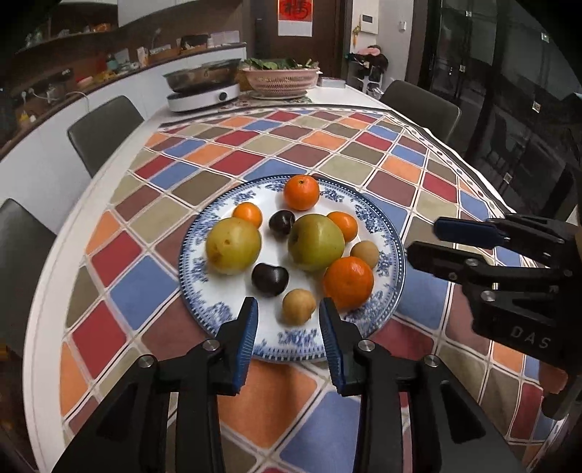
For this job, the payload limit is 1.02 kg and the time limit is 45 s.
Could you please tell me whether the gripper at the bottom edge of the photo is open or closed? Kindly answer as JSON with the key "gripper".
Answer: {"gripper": "open"}
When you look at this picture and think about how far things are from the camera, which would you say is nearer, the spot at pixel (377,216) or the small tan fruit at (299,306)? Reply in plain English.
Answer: Closer: the small tan fruit at (299,306)
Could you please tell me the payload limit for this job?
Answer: 1.02 kg
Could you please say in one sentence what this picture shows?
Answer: The picture shows black gripper fingers near a blue-patterned white plate of assorted round fruit-like items on a colourful tiled table.
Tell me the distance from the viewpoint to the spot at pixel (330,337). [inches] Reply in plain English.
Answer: Roughly 4in from the viewpoint.
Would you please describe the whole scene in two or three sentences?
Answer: A white plate with a blue pattern sits on a table covered in colourful square tiles, holding round fruit-like items in orange, yellow-green, tan and dark colours. Black gripper fingers reach in from the bottom and the right. Dark chairs stand around the table, and a bowl and a basket rest near its far end.
